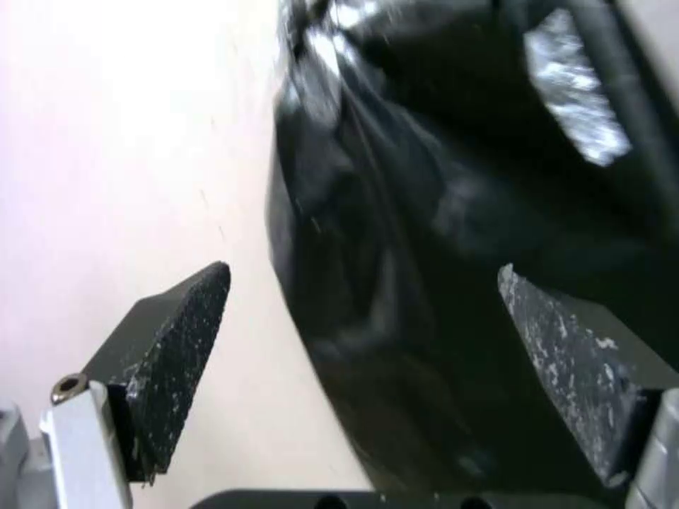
The spot at pixel (617, 238) is at a depth of 0.162 meters.
Measured in 3D, the distance from the spot at pixel (589, 171) to the spot at pixel (617, 238) is 0.029 meters.
The depth of the spot at pixel (570, 172) is 0.161 meters.
The depth of the spot at pixel (589, 171) is 0.157 meters.
The distance between the lens and the spot at pixel (605, 124) is 0.153 meters.
